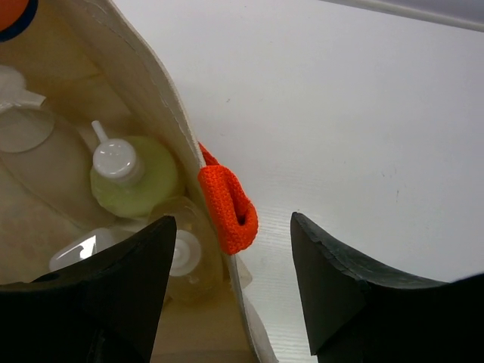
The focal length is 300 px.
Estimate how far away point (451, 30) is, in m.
0.480
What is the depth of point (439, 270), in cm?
40.0
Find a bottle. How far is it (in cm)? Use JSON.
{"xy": [134, 175], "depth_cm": 22.9}
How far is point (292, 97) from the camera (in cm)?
42.7
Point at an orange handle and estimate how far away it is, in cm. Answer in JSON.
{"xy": [232, 212], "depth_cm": 12.4}
